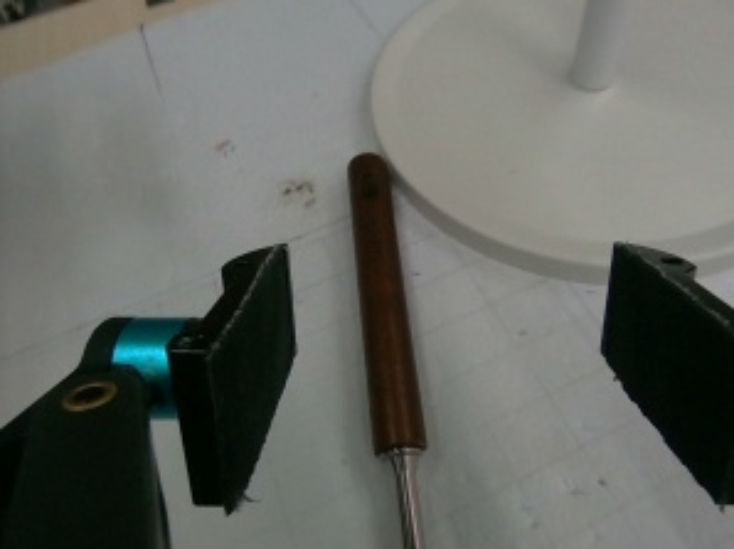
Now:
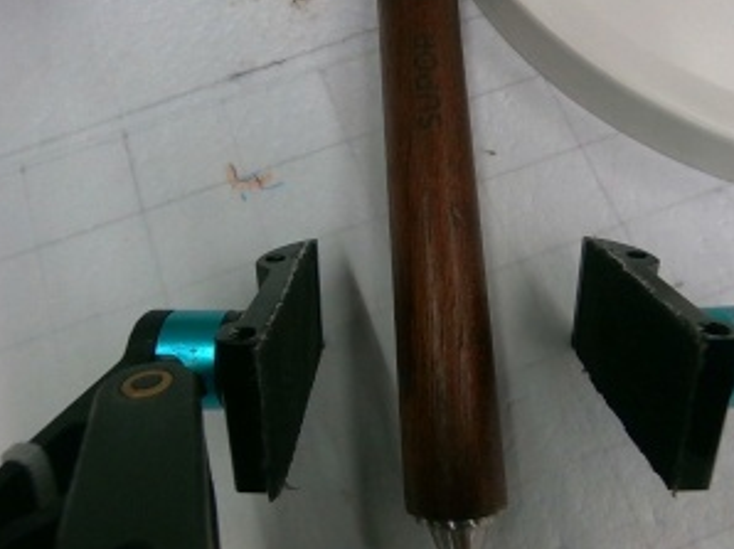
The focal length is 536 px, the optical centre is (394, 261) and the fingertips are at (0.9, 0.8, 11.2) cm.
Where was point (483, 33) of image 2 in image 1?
[410, 213]
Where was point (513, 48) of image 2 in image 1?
[427, 219]
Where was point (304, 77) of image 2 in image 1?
[313, 244]
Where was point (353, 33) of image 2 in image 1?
[339, 218]
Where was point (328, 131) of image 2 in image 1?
[327, 271]
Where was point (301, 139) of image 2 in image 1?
[313, 276]
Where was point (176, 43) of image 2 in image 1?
[242, 231]
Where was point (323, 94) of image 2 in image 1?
[324, 252]
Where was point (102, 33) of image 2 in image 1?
[201, 231]
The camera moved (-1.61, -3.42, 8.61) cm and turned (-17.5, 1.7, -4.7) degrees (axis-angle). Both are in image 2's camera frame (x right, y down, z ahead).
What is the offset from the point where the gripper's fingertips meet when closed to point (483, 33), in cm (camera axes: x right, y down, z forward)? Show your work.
Match in image 1: (410, 213)
Lens distortion: small
Without the rotation = (410, 213) rotated by (17.5, -1.7, 4.7) degrees = (406, 39)
Shift in x = 406 - 483 = -77 px
Pixels from centre = 406 - 394 = 12 px
Depth = (focal length * move right - pixels from centre * move ahead) / shift = (536 * (-1.61) - 12 * 8.61) / (-77) = (-862.96 - 103.32) / (-77) = -966.28 / (-77) = 12.5 cm
Right of the camera = (x - centre x) * depth / focal length = (483 - 394) * 12.5 / 536 = 2.1 cm
Down from the camera = (y - centre y) * depth / focal length = (33 - 261) * 12.5 / 536 = -5.3 cm
Offset = (right, down, depth) - fingertips = (2.1, -5.3, 12.5) - (0.9, 0.8, 11.2) = (1.2, -6.1, 1.3) cm
Would closing now pinch that exact spot? no
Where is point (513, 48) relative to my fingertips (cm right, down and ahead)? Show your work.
Match in image 1: (427, 219)
Lens distortion: small
Without the rotation = (427, 219) rotated by (17.5, -1.7, 4.7) degrees = (423, 48)
Shift in x = 423 - 513 = -90 px
Pixels from centre = 423 - 394 = 29 px
Depth = (focal length * move right - pixels from centre * move ahead) / shift = (536 * (-1.61) - 29 * 8.61) / (-90) = (-862.96 - 249.69) / (-90) = -1112.65 / (-90) = 12.4 cm
Right of the camera = (x - centre x) * depth / focal length = (513 - 394) * 12.4 / 536 = 2.8 cm
Down from the camera = (y - centre y) * depth / focal length = (48 - 261) * 12.4 / 536 = -4.9 cm
Offset = (right, down, depth) - fingertips = (2.8, -4.9, 12.4) - (0.9, 0.8, 11.2) = (1.9, -5.7, 1.2) cm
Would closing now pinch that exact spot? no
